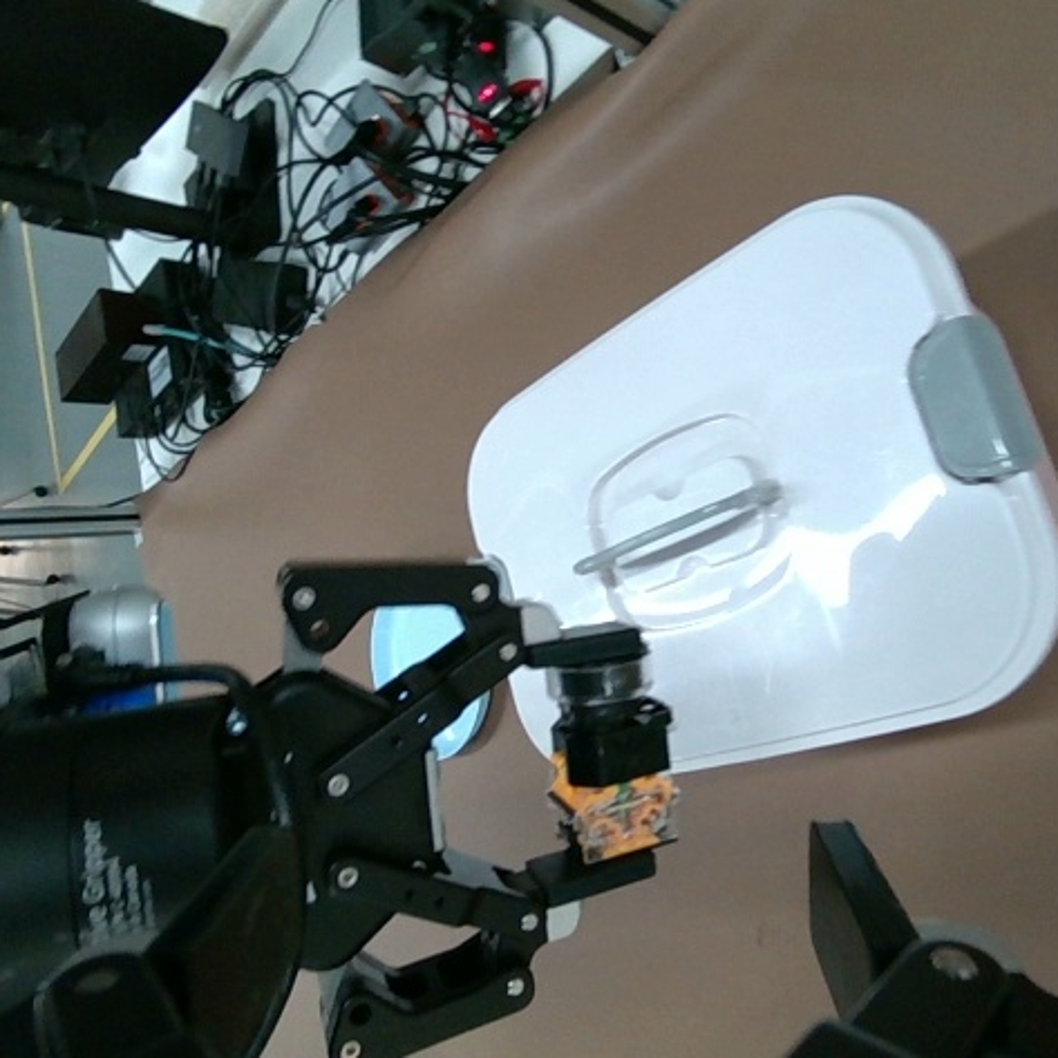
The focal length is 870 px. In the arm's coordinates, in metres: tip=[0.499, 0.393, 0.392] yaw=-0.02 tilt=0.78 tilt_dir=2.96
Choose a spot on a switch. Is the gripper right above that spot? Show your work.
Switch: pixel (613, 757)
Where the gripper would land: (1010, 668)
Offset right in the image ≈ -0.034 m
Offset up in the image ≈ -0.001 m
Image right, in the arm's axes = (cos(yaw), sin(yaw)) = (cos(-0.02), sin(-0.02)) = (1.000, -0.020)
Image up, in the arm's axes = (-sin(yaw), cos(yaw)) = (0.020, 1.000)
Move = offset right × image right + offset up × image up = -0.034 × (1.000, -0.020) + (-0.001) × (0.020, 1.000) = (-0.034, 0.000) m
New position = tip + move = (0.499, 0.393) + (-0.034, 0.000) = (0.465, 0.393) m
Length of the move = √((-0.034)² + 0.000²) = 0.034 m
Lined up (within 0.02 m)? 0.034 ≥ 0.02, so no
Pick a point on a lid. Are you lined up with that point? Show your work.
Lid: pixel (788, 502)
Where the gripper would land: (1010, 668)
Offset right in the image ≈ -0.098 m
Offset up in the image ≈ 0.068 m
Image right, in the arm's axes = (cos(yaw), sin(yaw)) = (cos(-0.02), sin(-0.02)) = (1.000, -0.020)
Image up, in the arm's axes = (-sin(yaw), cos(yaw)) = (0.020, 1.000)
Move = offset right × image right + offset up × image up = -0.098 × (1.000, -0.020) + 0.068 × (0.020, 1.000) = (-0.097, 0.070) m
New position = tip + move = (0.499, 0.393) + (-0.097, 0.070) = (0.402, 0.463) m
Length of the move = √((-0.097)² + 0.070²) = 0.120 m
Lined up (within 0.02 m)? 0.120 ≥ 0.02, so no
